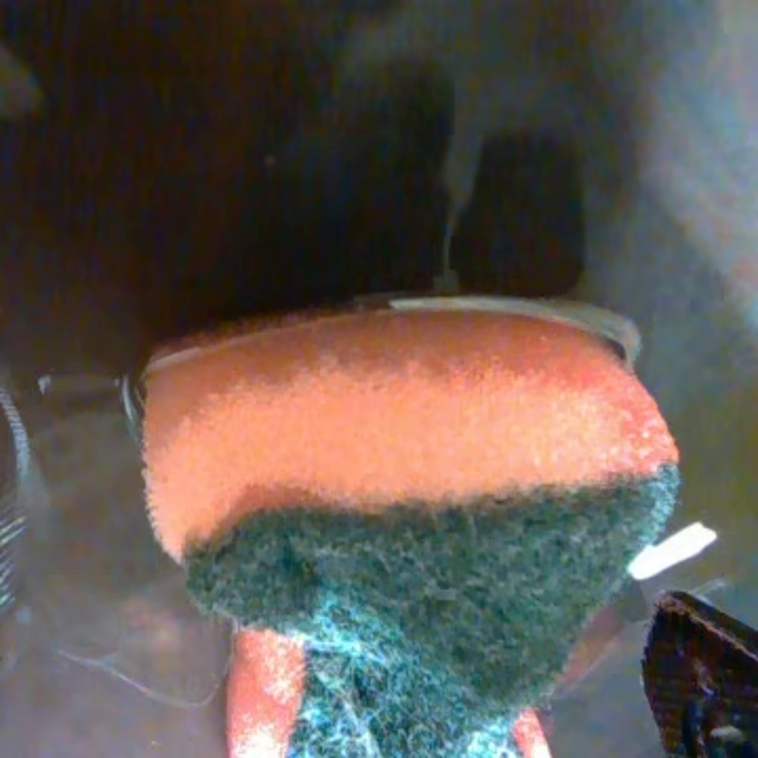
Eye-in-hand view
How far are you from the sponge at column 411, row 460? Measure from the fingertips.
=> 41 mm
